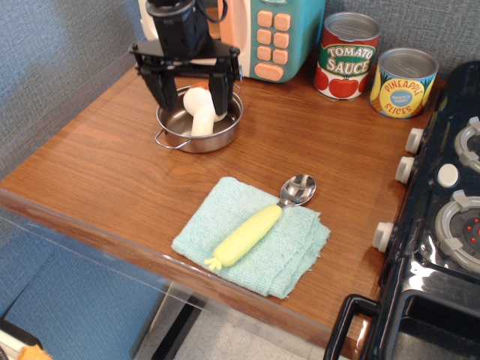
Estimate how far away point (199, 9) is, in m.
0.386
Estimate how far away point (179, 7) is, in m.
0.353
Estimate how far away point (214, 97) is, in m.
0.410
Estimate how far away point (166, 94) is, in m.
0.435
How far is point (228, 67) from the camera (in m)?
0.400
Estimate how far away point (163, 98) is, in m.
0.430
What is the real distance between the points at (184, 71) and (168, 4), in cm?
6.8
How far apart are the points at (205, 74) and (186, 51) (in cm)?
3.0
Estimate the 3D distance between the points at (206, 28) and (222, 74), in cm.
5.0
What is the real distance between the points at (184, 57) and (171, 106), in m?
0.070
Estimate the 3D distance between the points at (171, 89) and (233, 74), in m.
0.077
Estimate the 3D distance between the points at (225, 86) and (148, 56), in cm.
7.8
